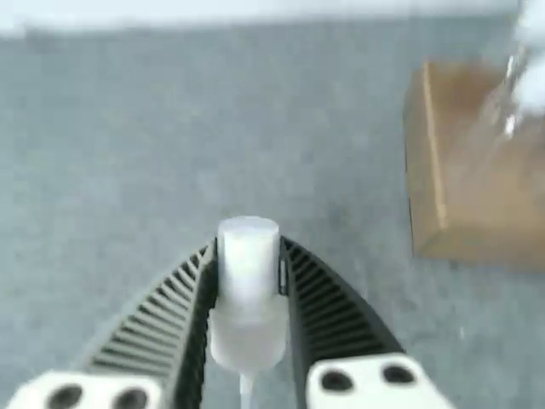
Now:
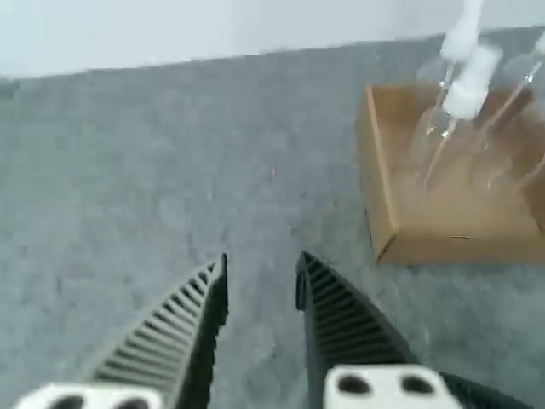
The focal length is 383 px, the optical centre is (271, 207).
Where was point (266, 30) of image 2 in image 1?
out of view
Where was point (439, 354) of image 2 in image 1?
[475, 353]
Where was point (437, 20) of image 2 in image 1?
out of view
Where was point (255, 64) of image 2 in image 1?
[299, 32]
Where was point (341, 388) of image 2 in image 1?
on the gripper
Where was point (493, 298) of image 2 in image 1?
[536, 301]
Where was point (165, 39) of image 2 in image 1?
out of view
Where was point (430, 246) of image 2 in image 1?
[476, 243]
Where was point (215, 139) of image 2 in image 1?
[254, 111]
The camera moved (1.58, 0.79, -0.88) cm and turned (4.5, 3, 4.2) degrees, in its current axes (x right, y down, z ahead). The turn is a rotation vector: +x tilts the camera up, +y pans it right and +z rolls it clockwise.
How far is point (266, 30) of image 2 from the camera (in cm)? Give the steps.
Match in image 1: out of view, so can't triangulate
Estimated depth ≈ 48.8 cm
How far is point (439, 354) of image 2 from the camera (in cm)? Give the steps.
Match in image 1: (475, 353)
Lens distortion: small
Without the rotation = (475, 353) rotated by (-4.5, -3, -4.2) degrees = (467, 369)
Shift in x = 467 - 439 = 28 px
Pixels from centre = 467 - 271 = 196 px
Depth = (focal length · move right - pixels from centre · move ahead) / shift = (383 · 1.58 - 196 · (-0.88)) / 28 = (605.14 - (-172.48)) / 28 = 777.62 / 28 = 27.8 cm
